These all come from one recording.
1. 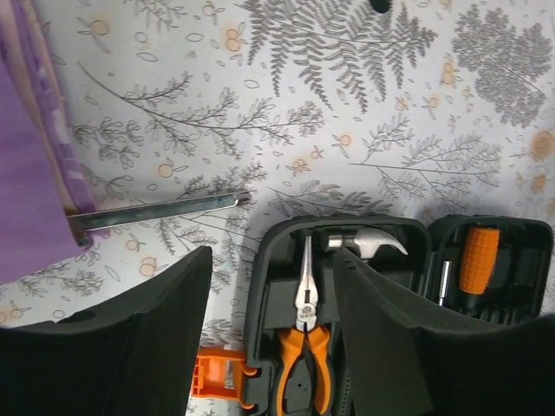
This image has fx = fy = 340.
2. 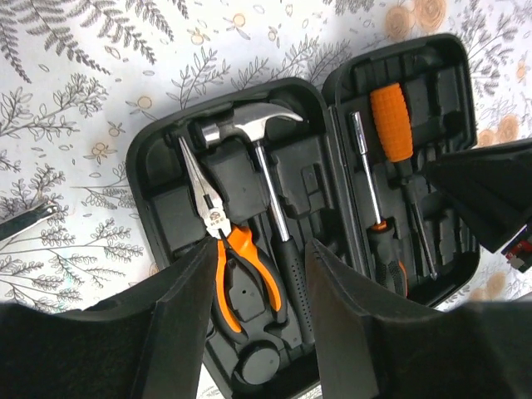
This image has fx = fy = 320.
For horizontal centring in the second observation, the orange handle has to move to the left.
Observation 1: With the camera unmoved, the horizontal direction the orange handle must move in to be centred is left.
